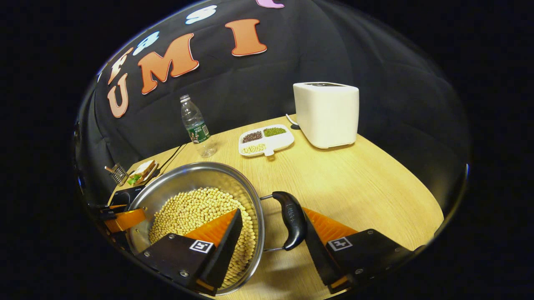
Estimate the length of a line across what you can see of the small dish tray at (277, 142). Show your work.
Real size: about 16.3 cm
Opposite edges: (238, 147), (292, 135)
Apparent size = sqrt((292 - 238)^2 + (147 - 135)^2) = 55 px
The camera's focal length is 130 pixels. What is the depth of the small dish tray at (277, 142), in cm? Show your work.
Depth = focal length * real size / apparent size = 130 * 16.3 / 55 = 38.5 cm
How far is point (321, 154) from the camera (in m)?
0.301
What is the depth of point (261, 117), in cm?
67.2
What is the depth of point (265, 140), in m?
0.395
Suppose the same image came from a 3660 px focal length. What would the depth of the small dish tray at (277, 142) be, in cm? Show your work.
Depth = focal length * real size / apparent size = 3660 * 16.3 / 55 = 1084.7 cm
